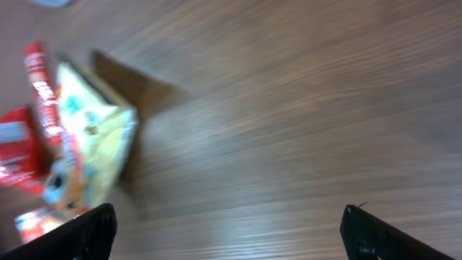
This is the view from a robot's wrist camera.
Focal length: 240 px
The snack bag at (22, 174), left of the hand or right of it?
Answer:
left
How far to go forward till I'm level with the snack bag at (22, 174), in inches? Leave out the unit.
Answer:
8.6
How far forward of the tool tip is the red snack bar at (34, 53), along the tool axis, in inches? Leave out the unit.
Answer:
11.4
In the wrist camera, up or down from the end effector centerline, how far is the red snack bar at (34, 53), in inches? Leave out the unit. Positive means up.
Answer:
1.2
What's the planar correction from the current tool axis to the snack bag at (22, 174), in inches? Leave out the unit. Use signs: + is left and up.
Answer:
[12.4, -5.4]
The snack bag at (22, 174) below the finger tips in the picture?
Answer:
no
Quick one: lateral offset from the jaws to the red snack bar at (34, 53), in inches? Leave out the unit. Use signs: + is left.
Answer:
11.6
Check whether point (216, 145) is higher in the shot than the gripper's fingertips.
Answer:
yes
